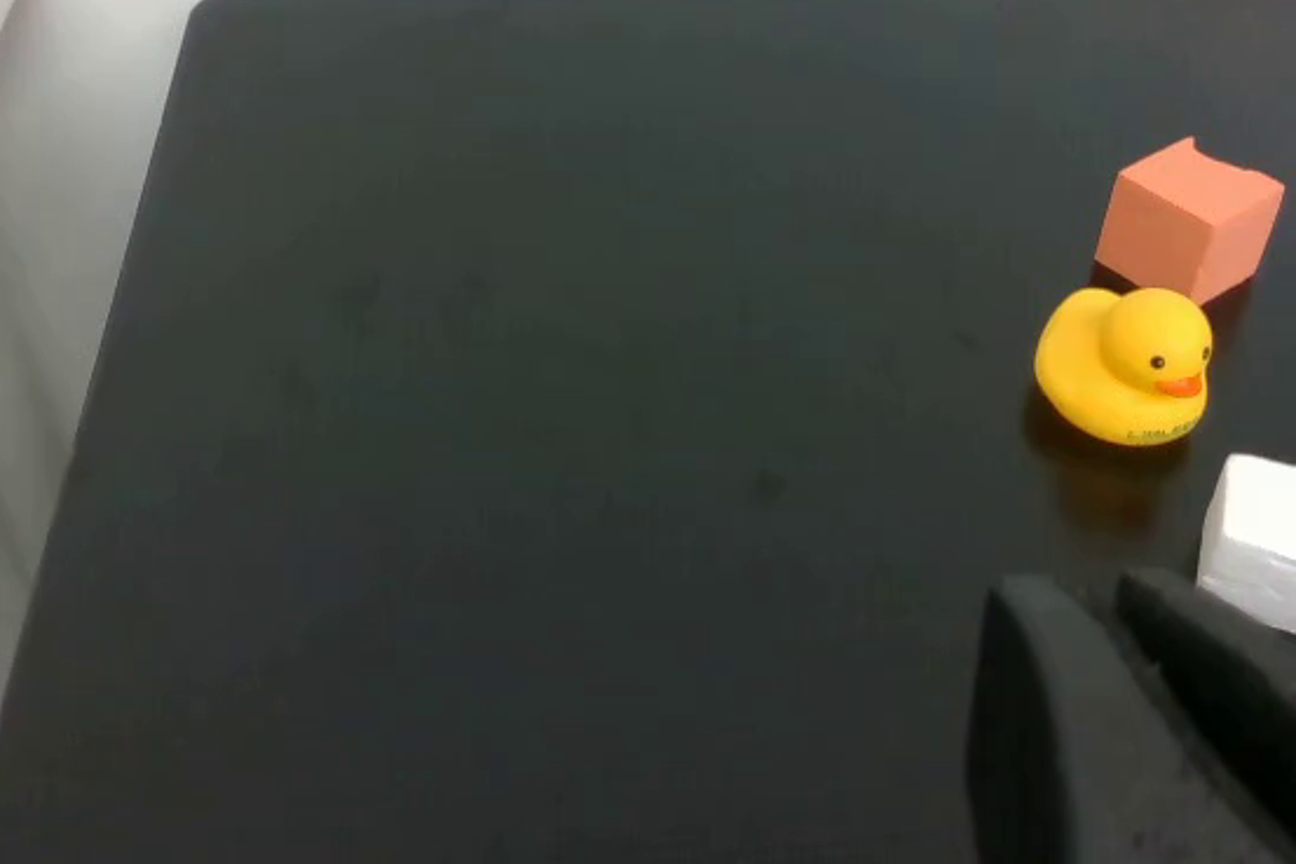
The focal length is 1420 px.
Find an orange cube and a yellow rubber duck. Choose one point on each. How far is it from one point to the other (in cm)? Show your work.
Orange cube: pixel (1189, 221), depth ≈ 46.1 cm
Yellow rubber duck: pixel (1121, 359), depth ≈ 41.7 cm
Gap in the image plane ≈ 5.8 cm
Depth gap = 46.1 - 41.7 = 4.4 cm
Straight-line distance = sqrt(gap in the image plane^2 + depth gap^2) = sqrt(5.8^2 + 4.4^2) = 7.3 cm
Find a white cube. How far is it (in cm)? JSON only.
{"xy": [1245, 565], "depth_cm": 36.7}
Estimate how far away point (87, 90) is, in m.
0.724
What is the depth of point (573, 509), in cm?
41.5
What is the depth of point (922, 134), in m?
0.565
